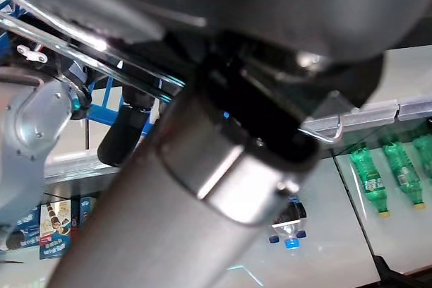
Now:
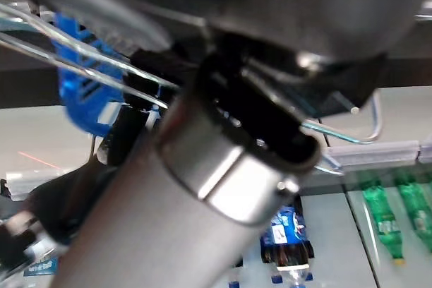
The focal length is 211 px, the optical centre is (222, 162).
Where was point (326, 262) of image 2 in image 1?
[318, 222]
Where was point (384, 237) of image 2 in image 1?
[370, 194]
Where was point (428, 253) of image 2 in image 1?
[411, 205]
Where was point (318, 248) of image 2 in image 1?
[310, 210]
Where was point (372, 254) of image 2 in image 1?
[360, 211]
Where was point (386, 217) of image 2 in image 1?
[371, 175]
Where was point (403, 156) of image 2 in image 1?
[384, 115]
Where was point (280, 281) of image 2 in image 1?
[277, 240]
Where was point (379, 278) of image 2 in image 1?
[367, 231]
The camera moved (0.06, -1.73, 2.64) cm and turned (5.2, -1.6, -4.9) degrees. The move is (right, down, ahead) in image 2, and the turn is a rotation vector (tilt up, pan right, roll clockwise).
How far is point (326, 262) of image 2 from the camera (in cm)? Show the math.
Match in image 1: (318, 222)
Lens distortion: small
Corrected for the turn = (318, 222) rotated by (-5.2, 1.6, 4.9) degrees = (322, 253)
Disparity in y = 253 - 262 = -9 px, too small to triangulate
Depth by eye ~ 60.6 cm
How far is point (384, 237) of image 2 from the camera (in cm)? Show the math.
Match in image 1: (370, 194)
Lens distortion: small
Corrected for the turn = (370, 194) rotated by (-5.2, 1.6, 4.9) degrees = (378, 228)
Disparity in y = 228 - 237 = -9 px, too small to triangulate
Depth by eye ~ 61.3 cm
